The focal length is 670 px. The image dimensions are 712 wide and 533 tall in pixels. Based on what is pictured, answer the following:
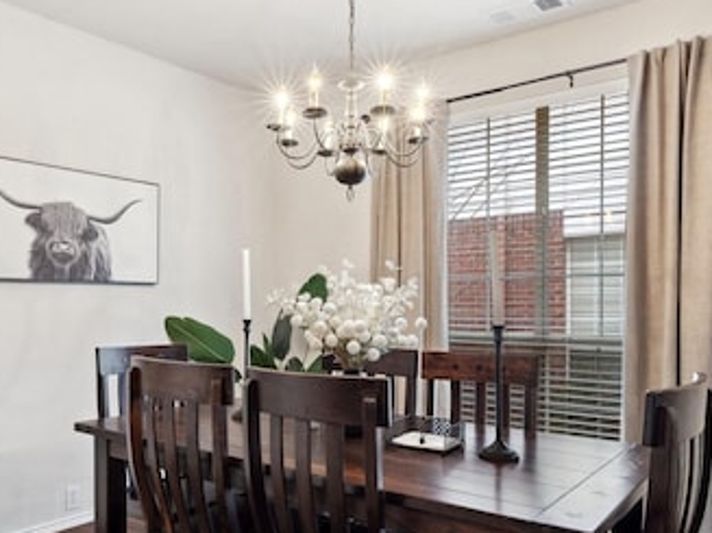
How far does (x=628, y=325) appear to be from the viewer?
3430mm

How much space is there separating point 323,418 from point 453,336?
8.53ft

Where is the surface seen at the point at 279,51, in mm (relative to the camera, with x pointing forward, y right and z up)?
(4112, -475, 1293)

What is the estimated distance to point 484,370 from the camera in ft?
8.68

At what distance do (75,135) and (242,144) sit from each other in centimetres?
137

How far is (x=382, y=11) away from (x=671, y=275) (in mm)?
1956

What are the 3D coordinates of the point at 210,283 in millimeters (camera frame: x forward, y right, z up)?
(4498, -1009, -127)

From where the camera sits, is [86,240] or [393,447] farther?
[86,240]

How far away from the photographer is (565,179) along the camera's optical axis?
3.81m

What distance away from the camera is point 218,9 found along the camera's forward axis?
352 centimetres

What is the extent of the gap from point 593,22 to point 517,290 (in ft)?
4.79

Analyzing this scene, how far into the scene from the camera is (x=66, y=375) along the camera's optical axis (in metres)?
3.54

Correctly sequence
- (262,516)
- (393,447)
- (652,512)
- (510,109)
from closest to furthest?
(652,512) < (262,516) < (393,447) < (510,109)

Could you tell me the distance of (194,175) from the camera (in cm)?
441

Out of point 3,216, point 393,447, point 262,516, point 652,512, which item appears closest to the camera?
point 652,512

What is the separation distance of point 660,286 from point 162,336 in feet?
9.26

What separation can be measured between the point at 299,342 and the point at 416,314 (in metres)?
1.00

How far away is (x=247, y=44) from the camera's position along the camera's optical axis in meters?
3.98

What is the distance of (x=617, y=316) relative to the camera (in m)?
3.61

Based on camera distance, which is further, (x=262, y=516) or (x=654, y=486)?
(x=262, y=516)

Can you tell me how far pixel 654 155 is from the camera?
3417 millimetres

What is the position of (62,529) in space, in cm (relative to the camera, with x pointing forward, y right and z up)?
(344, -162, -145)

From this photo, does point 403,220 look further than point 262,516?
Yes
